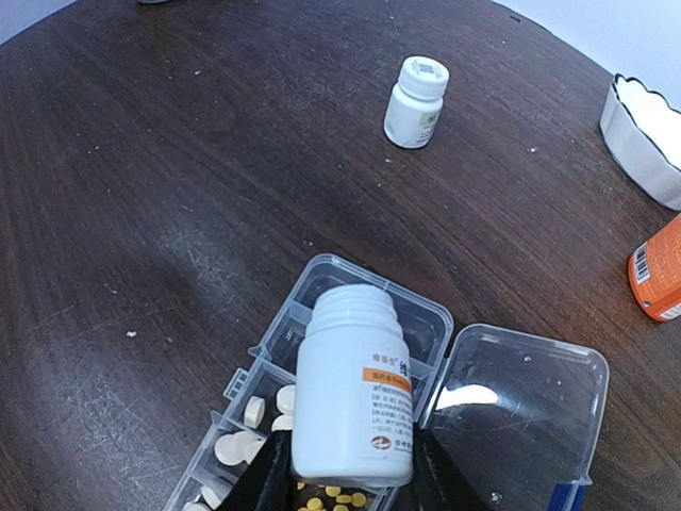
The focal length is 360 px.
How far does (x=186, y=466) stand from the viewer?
115 millimetres

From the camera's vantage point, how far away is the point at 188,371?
0.13m

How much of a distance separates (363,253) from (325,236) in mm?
20

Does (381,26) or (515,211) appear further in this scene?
(381,26)

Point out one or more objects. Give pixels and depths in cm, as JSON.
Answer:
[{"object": "open bottle", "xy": [356, 373], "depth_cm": 8.4}]

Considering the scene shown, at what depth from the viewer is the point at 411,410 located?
8.6cm

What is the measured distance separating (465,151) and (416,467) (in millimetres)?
191

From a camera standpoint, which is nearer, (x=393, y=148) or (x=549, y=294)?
(x=549, y=294)

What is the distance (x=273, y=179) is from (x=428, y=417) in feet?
0.45

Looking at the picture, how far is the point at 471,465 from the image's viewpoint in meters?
0.13

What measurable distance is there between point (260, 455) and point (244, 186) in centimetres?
13.9

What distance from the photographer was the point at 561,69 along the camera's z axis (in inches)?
12.17

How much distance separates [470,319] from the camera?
15.9 cm

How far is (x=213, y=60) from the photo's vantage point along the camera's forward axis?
242mm

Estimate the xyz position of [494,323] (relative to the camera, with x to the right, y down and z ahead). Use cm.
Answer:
(7.0, 3.3, 15.9)

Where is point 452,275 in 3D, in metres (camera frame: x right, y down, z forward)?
(0.052, 0.011, 0.170)

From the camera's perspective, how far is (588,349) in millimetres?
155

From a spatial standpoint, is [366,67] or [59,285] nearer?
[59,285]
